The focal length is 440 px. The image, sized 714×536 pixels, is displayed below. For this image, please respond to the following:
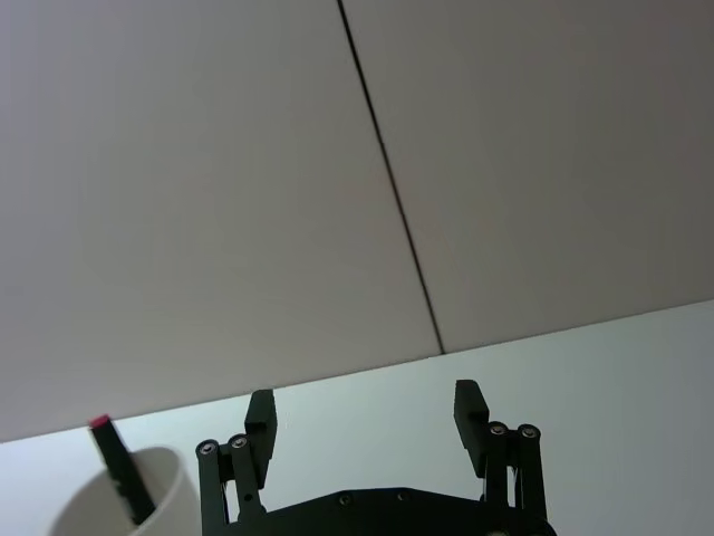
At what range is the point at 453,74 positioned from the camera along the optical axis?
36.4 centimetres

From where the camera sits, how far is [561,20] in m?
0.336

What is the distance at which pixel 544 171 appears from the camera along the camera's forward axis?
398mm

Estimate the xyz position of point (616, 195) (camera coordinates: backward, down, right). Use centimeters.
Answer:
(-40.3, -6.7, 24.2)

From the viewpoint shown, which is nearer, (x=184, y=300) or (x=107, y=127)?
(x=107, y=127)

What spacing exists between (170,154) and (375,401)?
0.326 metres

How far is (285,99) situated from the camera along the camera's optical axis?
1.285ft

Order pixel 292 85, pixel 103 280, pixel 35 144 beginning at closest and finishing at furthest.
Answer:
pixel 292 85, pixel 35 144, pixel 103 280

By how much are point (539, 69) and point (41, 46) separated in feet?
1.425

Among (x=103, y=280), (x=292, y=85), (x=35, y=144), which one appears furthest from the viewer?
(x=103, y=280)

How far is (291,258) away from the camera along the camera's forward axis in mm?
469

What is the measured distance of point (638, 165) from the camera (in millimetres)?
387

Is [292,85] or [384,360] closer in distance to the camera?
[292,85]

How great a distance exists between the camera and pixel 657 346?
41.0 cm

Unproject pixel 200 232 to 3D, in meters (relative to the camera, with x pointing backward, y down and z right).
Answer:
(-0.465, -0.038, -0.163)

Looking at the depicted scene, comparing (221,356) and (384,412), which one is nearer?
(384,412)

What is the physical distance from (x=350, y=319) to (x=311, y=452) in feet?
0.474

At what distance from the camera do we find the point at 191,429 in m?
0.525

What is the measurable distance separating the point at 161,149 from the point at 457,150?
11.17 inches

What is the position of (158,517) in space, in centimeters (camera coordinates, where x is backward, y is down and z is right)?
(-25.6, 14.7, -11.5)

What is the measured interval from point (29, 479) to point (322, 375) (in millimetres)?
392

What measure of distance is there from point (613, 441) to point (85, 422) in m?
0.641

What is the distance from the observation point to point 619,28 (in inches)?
13.19
